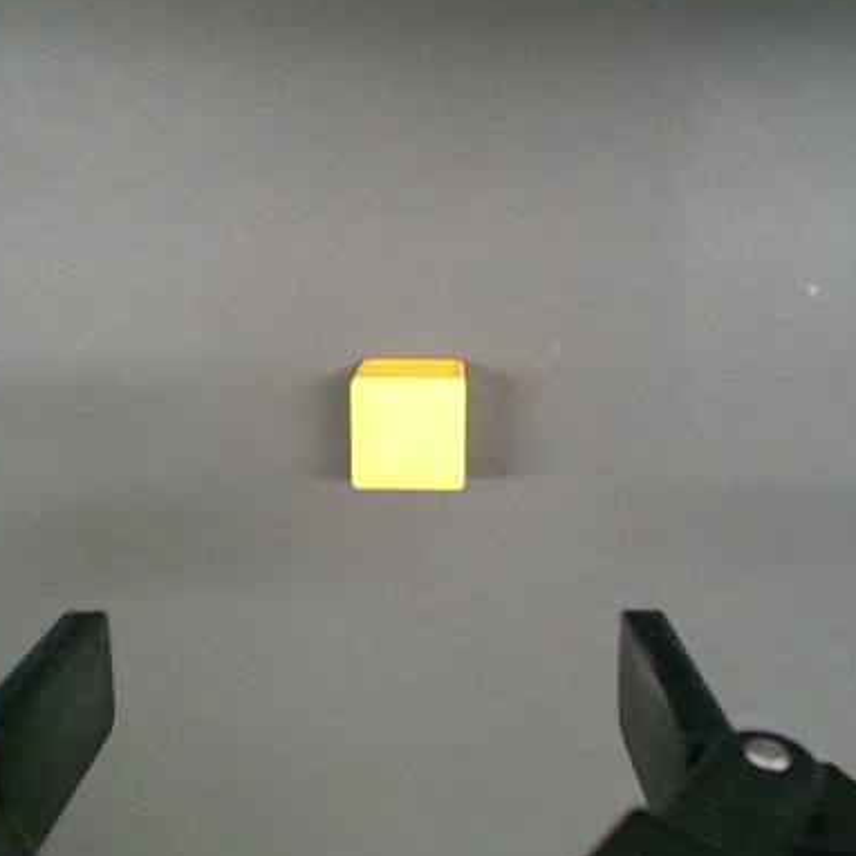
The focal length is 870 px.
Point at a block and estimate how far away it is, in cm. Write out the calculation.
Position in the image: (406, 399)
Edges: (350, 424), (464, 424)
Apparent size = 464 − 350 = 114 px
Physical size ≈ 5.0 cm
Depth = focal length × physical size / apparent size = 870 × 5.0 / 114 = 38.2 cm
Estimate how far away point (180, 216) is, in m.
0.417
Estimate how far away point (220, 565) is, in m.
0.445
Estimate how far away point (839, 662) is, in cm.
44.3
